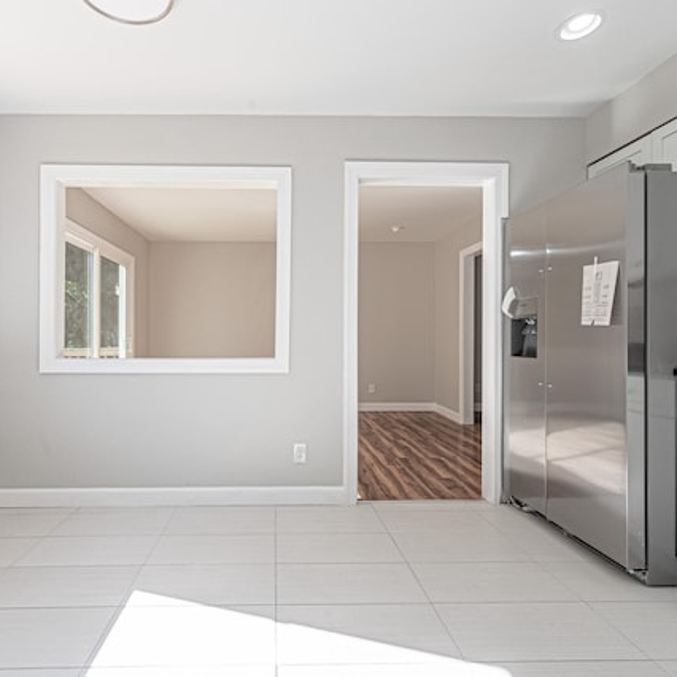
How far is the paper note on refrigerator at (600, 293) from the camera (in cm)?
247.5
